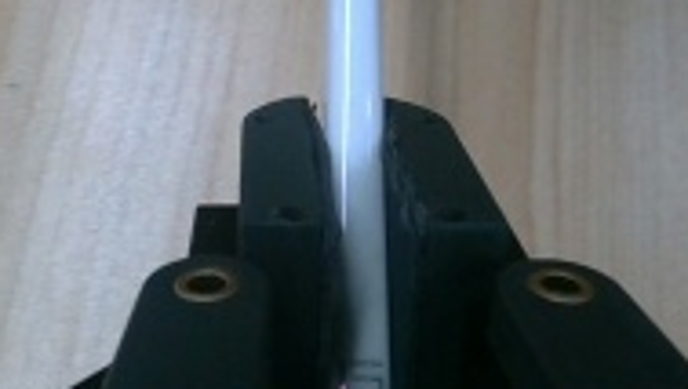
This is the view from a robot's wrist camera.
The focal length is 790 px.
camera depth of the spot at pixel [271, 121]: 11 centimeters
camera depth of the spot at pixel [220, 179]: 17 centimeters
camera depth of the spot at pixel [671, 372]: 7 centimeters
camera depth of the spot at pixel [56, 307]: 16 centimeters
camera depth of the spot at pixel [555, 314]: 7 centimeters
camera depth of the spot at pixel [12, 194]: 16 centimeters
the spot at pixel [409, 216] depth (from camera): 9 centimeters
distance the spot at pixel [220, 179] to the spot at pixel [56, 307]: 4 centimeters
